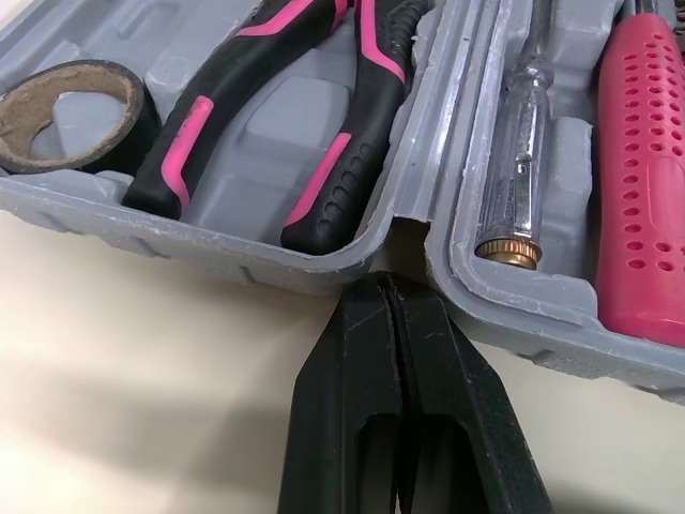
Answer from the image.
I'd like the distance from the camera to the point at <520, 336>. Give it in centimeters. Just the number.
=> 7.4
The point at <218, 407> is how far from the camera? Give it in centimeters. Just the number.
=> 9.0
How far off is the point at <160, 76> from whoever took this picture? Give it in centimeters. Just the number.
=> 10.7
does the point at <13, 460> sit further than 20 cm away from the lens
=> No
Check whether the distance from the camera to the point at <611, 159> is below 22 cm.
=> Yes
